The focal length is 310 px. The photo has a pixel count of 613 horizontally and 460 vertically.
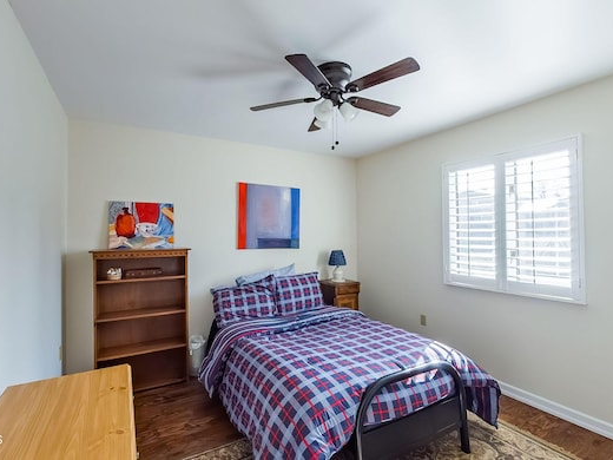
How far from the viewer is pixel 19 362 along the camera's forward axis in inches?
58.8

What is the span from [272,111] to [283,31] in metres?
1.06

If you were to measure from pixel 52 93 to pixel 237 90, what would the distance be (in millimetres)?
1359

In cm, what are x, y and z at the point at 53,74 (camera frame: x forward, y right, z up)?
(199, -170, 104)

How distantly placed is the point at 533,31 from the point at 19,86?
270 centimetres

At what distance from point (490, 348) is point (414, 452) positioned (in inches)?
54.3

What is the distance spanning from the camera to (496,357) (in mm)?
2937

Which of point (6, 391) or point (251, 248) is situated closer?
point (6, 391)

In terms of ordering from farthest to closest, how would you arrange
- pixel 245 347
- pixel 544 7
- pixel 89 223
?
pixel 89 223, pixel 245 347, pixel 544 7

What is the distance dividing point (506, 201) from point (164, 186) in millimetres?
3196

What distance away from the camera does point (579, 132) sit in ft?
8.06

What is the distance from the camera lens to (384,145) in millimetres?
3869

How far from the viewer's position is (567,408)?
2.50m

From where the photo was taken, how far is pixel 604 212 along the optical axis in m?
2.34

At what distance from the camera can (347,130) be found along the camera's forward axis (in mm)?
3263

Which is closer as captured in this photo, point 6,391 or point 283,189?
point 6,391

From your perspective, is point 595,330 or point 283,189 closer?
point 595,330

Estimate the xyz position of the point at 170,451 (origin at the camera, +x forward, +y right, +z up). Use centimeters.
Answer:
(201, -90, -145)

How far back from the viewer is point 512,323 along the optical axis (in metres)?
2.83

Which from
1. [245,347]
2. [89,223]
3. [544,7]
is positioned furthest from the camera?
[89,223]

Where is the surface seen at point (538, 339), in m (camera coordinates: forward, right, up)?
(2.67, 1.86, -0.88)

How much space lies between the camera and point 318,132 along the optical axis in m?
3.30

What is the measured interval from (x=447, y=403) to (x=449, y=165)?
2253mm
